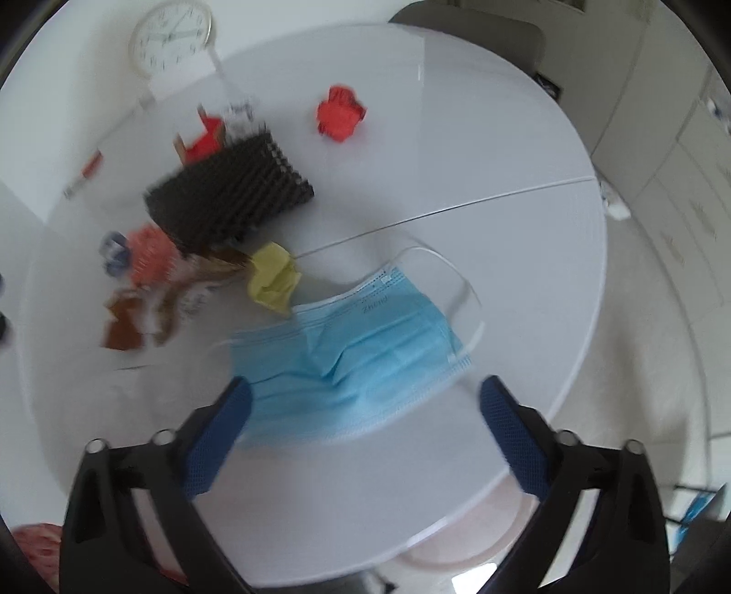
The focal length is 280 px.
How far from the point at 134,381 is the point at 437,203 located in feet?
1.051

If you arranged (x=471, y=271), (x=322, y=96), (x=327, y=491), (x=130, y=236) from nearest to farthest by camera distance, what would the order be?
(x=327, y=491), (x=471, y=271), (x=130, y=236), (x=322, y=96)

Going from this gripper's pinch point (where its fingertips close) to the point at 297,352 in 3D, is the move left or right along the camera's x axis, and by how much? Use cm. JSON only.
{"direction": "left", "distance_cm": 4.2}

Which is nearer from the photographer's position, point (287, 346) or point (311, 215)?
point (287, 346)

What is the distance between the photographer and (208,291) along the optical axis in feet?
0.675

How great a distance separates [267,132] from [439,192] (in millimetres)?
172

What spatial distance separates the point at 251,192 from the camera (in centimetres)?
19.7

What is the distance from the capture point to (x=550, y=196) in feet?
0.722

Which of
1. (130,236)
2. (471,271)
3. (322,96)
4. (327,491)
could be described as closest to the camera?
(327,491)

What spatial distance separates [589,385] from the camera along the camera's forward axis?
2.654 ft

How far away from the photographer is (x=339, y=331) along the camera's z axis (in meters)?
0.166

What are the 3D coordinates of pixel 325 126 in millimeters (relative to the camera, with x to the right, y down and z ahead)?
(-40, -175, 241)

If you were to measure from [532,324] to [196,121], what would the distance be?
55.1 centimetres

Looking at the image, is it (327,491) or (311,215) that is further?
(311,215)

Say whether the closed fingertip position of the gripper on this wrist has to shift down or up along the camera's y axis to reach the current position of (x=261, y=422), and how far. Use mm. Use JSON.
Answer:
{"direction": "down", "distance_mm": 40}

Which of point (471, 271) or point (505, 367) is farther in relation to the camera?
point (471, 271)

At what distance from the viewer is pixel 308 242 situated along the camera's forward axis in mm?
221

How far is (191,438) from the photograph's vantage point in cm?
6.5

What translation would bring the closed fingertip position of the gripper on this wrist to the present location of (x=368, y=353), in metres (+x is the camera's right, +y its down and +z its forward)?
(0.001, -0.008, 0.026)

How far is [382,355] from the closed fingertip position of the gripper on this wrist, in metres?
0.029

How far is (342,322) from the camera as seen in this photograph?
0.562 ft

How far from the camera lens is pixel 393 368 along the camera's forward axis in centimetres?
15.5

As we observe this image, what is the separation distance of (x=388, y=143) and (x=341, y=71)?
0.246m

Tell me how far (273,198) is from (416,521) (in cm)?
25.4

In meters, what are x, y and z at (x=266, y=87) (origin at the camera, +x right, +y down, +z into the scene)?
(-0.169, -0.368, 0.358)

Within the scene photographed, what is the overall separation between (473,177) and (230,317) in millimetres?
246

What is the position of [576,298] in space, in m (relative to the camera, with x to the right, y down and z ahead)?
(0.171, -0.003, 0.182)
